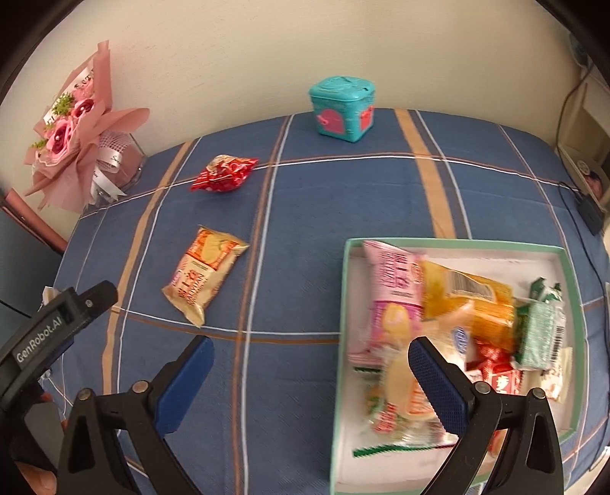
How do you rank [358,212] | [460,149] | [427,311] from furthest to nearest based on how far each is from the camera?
[460,149], [358,212], [427,311]

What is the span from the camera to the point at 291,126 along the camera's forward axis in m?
0.35

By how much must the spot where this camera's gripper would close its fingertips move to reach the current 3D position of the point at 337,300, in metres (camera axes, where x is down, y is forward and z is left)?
(-0.007, 0.083, -0.025)

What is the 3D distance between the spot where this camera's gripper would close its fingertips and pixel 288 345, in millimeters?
84

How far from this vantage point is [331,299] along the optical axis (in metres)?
0.21

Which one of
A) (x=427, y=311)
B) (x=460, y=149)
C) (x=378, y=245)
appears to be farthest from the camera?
(x=460, y=149)

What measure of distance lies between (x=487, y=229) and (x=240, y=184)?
319 mm

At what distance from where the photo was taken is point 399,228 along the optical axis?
9.11 inches

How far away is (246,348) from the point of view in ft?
0.68

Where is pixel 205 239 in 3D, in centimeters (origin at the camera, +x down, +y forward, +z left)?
(-3.0, 23.1, 11.0)

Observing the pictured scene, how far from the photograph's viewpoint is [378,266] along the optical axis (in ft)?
0.60

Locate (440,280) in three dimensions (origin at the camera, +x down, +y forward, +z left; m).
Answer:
(0.010, 0.160, -0.101)

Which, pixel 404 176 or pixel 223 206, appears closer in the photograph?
pixel 404 176

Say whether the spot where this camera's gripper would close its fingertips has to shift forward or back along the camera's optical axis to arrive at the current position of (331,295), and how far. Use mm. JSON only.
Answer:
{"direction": "forward", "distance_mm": 87}

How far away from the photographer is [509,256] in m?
0.19

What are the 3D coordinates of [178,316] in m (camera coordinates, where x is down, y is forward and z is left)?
(0.056, 0.233, 0.148)

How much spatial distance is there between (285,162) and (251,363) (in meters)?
0.26

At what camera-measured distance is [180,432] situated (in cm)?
17.6

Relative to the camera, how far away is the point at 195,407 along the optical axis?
18.7 centimetres

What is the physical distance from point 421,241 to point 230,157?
26.0cm

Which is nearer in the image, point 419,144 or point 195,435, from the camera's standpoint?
point 195,435

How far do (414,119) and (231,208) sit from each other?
33.7 centimetres

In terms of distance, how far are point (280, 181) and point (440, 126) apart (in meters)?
0.29

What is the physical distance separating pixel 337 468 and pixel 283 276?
0.628 feet

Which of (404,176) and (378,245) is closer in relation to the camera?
(378,245)

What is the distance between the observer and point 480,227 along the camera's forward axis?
0.705 feet

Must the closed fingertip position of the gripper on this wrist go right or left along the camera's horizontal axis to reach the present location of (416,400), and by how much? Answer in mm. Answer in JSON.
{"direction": "right", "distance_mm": 59}
